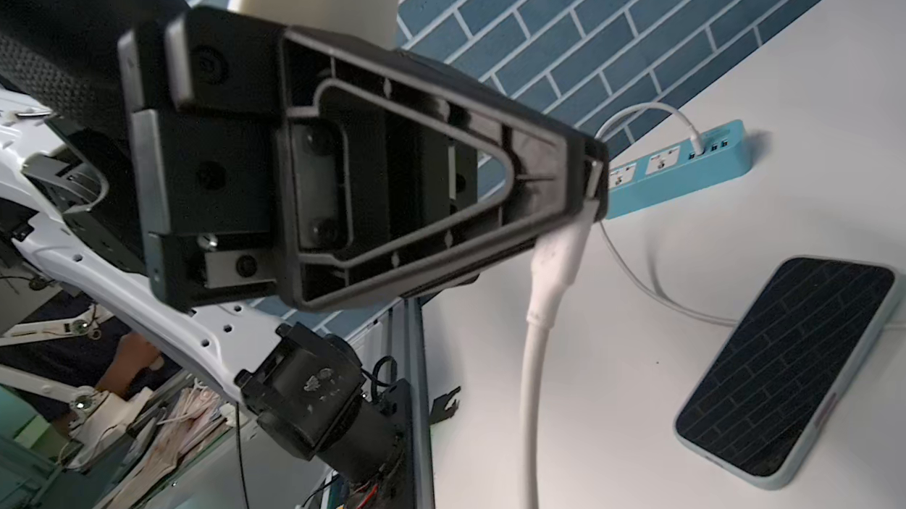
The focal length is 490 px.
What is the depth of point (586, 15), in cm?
62.9
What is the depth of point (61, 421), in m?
1.063
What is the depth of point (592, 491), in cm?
32.4
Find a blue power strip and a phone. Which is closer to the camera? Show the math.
Blue power strip: pixel (672, 171), depth ≈ 48.8 cm
Phone: pixel (755, 413), depth ≈ 28.2 cm
Compare the depths: 28.2 < 48.8
Answer: phone
